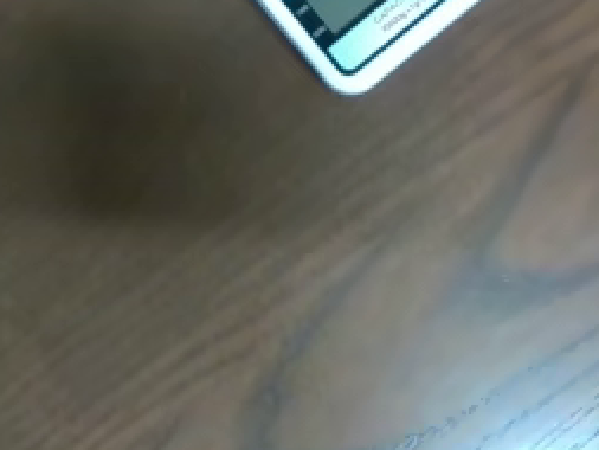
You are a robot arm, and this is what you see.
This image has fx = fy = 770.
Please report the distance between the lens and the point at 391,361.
301 millimeters
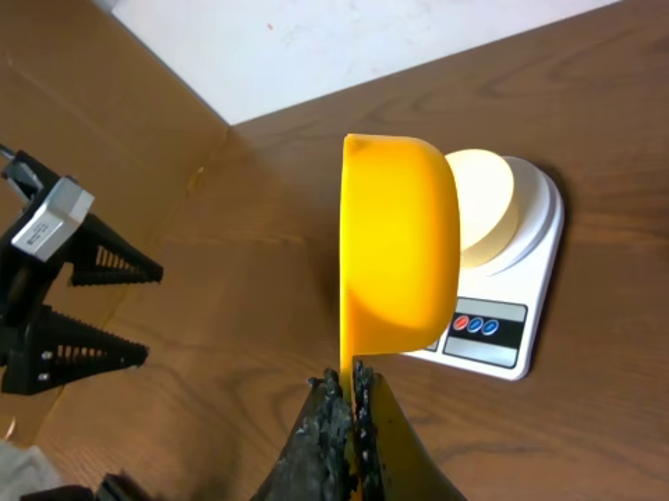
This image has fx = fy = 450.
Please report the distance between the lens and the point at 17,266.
299 millimeters
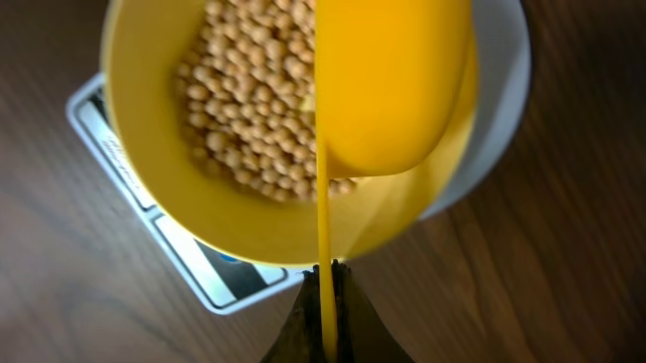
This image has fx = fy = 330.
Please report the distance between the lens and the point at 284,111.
155 millimeters
